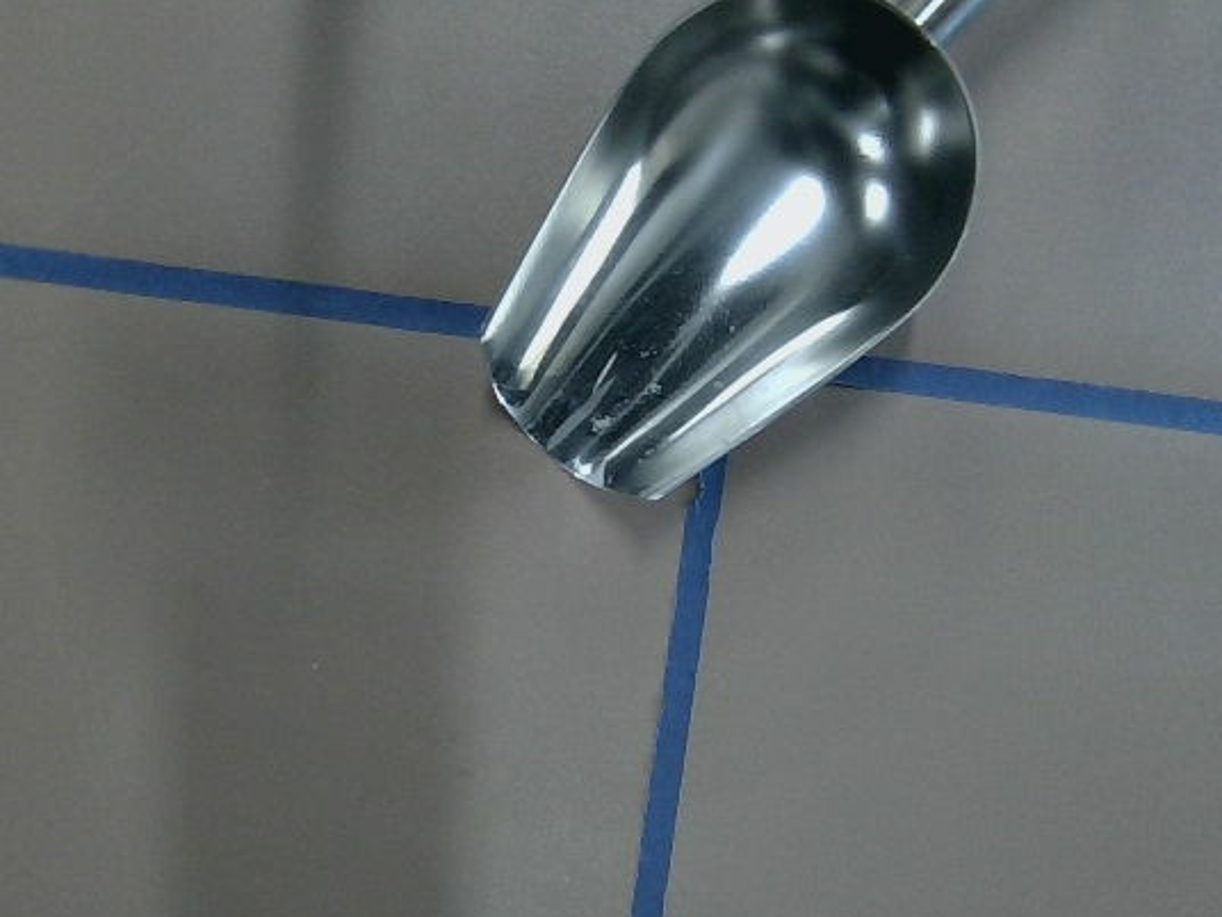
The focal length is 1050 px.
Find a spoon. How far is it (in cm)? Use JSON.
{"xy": [758, 213], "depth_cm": 30.4}
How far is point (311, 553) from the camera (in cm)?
33.0
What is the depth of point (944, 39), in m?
0.302
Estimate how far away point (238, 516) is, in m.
0.329
